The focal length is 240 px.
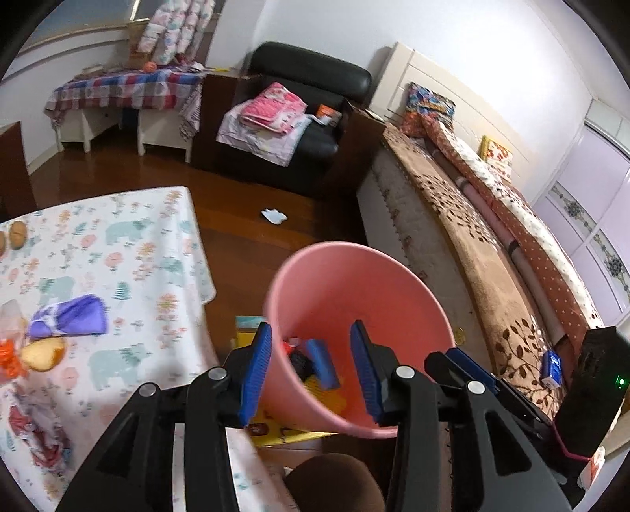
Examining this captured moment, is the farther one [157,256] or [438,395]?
[157,256]

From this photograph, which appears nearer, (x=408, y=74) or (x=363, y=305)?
(x=363, y=305)

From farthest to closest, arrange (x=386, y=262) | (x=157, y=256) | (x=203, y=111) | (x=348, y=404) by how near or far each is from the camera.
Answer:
(x=203, y=111) → (x=348, y=404) → (x=386, y=262) → (x=157, y=256)

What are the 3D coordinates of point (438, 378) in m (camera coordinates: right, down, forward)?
(0.086, 0.078, 0.139)

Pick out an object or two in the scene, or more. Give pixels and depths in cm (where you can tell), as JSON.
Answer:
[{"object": "worktop", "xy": [130, 252], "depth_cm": 21.8}, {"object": "pink bin", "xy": [356, 276], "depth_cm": 32.5}, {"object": "purple wrapper", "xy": [71, 317]}]

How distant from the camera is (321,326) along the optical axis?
0.39 meters

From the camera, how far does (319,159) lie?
43.22 inches

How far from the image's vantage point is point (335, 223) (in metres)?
1.21

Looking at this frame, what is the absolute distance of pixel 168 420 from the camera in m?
0.06

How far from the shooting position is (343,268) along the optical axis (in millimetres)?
312

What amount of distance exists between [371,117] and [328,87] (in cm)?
53.1

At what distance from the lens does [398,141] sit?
1.04 metres

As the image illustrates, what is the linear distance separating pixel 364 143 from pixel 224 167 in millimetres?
725

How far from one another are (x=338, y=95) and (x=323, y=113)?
0.24 m

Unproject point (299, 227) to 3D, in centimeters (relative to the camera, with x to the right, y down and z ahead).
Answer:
(-6.2, -18.1, 110.1)

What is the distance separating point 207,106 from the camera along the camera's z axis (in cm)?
89.1

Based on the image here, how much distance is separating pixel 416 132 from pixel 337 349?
4.507 feet

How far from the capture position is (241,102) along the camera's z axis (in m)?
0.99
